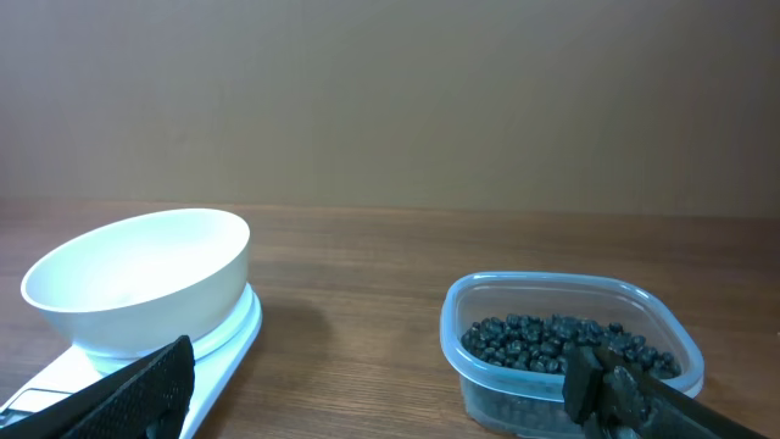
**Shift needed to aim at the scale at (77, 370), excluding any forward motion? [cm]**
Left by 25.2 cm / down by 17.3 cm.

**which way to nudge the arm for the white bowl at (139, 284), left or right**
Left.

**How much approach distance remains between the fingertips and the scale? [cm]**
16.5 cm.

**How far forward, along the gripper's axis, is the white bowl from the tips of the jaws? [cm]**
25.2 cm.

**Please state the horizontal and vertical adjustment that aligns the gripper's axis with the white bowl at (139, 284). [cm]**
Left by 24.6 cm / down by 14.9 cm.

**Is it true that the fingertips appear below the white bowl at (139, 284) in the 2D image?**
Yes.

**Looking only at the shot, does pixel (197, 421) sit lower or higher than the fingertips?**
Lower.

